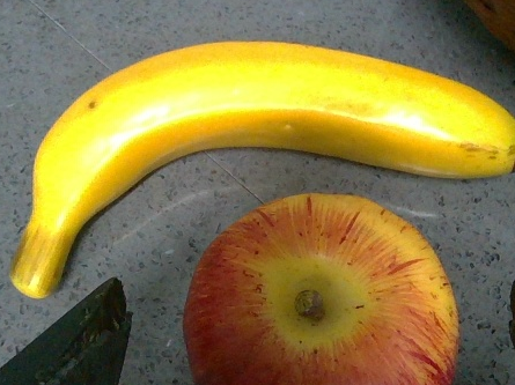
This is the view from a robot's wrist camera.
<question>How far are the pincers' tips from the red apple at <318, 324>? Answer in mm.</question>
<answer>roughly 11 mm</answer>
